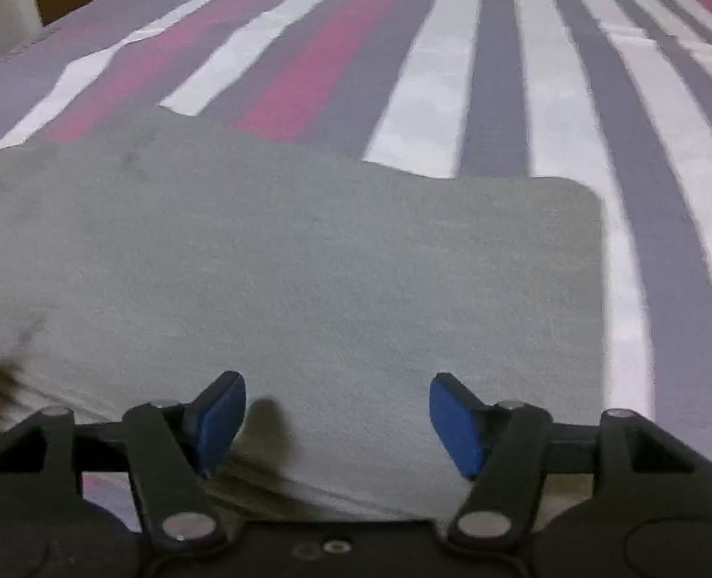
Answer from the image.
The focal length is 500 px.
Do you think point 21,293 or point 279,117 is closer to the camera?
point 21,293

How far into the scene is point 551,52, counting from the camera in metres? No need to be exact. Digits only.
0.43

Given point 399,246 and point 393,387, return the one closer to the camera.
point 393,387

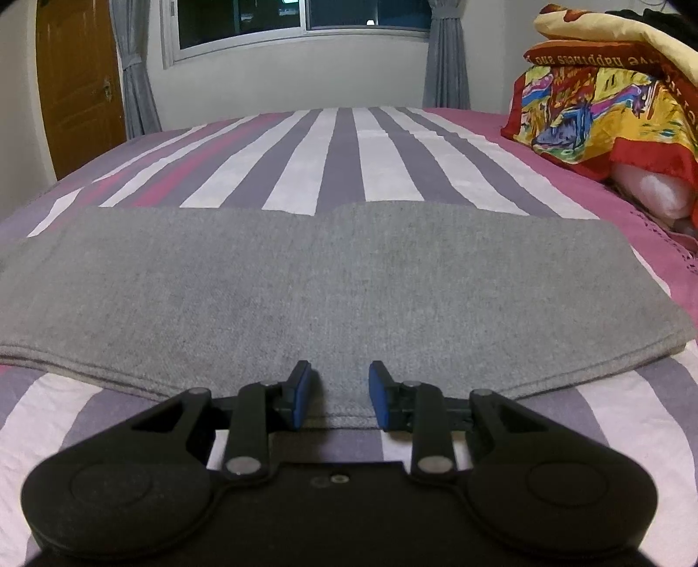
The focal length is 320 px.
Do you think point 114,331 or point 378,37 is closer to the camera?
point 114,331

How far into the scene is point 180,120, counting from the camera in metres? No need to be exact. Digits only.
1.70

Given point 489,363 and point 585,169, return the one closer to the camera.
point 489,363

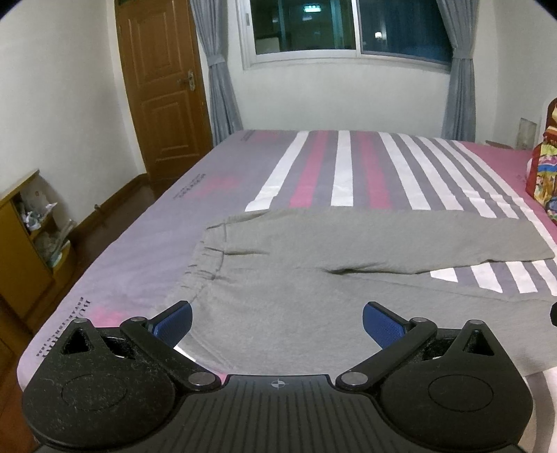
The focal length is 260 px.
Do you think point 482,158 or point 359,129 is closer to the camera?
point 482,158

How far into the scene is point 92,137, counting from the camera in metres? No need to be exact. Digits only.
1.72

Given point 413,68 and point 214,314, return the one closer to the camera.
point 214,314

